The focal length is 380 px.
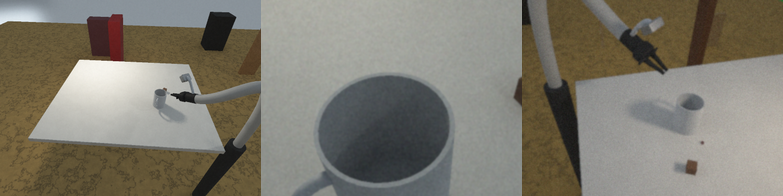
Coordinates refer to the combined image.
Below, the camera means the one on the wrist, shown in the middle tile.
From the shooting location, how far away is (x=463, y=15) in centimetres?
46.4

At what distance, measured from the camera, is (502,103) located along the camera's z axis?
1.235ft

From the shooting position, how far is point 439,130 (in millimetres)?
269

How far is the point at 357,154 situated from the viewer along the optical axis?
312mm

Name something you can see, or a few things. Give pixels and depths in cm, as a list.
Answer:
- mug (382, 149): 32.7 cm

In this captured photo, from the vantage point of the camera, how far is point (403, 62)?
0.425 meters

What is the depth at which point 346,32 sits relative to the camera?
465 millimetres

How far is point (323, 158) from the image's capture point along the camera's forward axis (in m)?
0.221
